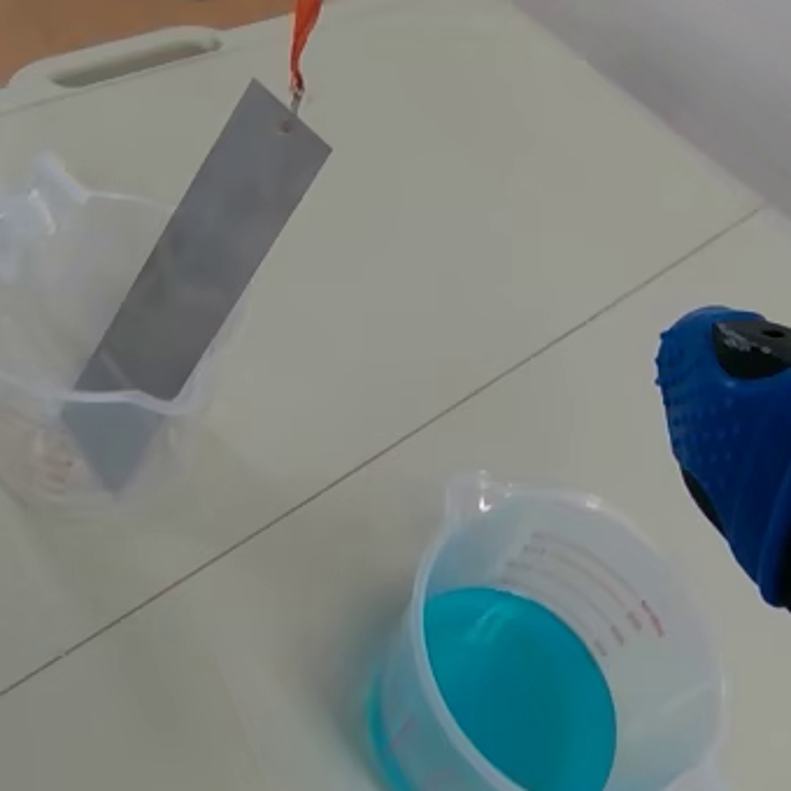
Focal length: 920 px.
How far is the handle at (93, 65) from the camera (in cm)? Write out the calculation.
Physical size ~ 12.5 cm
Opposite edges: (10, 86), (220, 34)
Apparent size = sqrt((220 - 10)**2 + (86 - 34)**2) = 216 px
Depth = focal length * physical size / apparent size = 920 * 12.5 / 216 = 53.2 cm
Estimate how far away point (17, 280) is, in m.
0.31
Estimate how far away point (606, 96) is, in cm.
57.8
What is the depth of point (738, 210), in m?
0.53
